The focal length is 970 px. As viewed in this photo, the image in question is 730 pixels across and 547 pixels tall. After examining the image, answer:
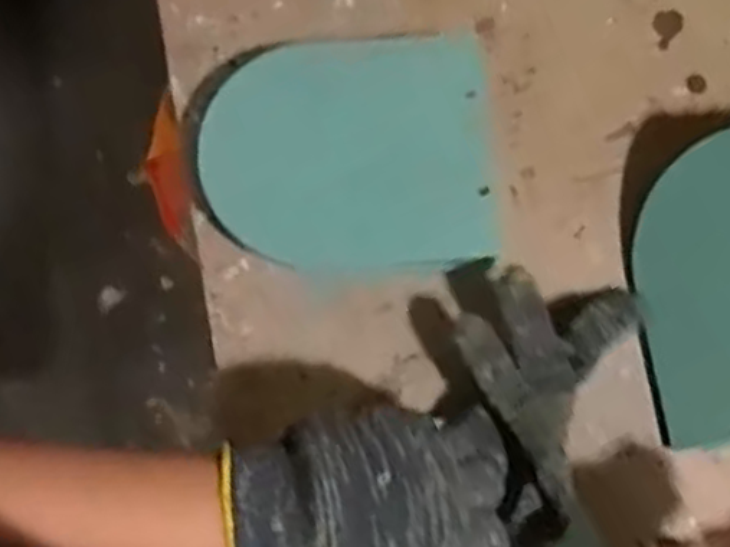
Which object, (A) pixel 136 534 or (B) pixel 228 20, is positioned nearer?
(A) pixel 136 534

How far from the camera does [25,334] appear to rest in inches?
56.29

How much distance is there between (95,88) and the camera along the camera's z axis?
5.145 feet

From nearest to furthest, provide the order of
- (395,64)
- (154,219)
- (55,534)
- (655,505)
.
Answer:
(55,534)
(655,505)
(395,64)
(154,219)

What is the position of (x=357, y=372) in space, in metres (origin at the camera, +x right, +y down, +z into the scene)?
(-0.004, 0.060, 0.591)

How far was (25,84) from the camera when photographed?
153.3 centimetres

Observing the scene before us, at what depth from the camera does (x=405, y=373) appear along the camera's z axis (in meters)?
0.590

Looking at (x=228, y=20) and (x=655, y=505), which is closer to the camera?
(x=655, y=505)

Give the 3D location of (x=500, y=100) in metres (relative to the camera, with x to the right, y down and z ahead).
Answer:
(0.089, -0.114, 0.638)

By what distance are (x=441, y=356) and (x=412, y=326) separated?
1.01 inches

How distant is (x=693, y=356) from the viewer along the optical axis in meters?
0.561

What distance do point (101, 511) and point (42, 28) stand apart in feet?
4.205

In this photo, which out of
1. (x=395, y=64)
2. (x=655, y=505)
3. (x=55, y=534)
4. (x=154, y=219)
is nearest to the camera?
(x=55, y=534)

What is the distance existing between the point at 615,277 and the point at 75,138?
1.138 metres

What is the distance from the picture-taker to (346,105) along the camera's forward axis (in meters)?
0.612

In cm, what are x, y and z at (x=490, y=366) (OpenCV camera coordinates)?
(6.9, 5.1, 53.8)

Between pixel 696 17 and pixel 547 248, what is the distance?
203 millimetres

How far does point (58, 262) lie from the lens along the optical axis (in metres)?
1.471

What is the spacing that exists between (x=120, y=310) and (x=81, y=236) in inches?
5.25

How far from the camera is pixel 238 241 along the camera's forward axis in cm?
60.4

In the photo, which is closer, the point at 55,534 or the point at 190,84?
the point at 55,534

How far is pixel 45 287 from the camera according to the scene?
145.5 centimetres

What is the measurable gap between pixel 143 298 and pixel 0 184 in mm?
280
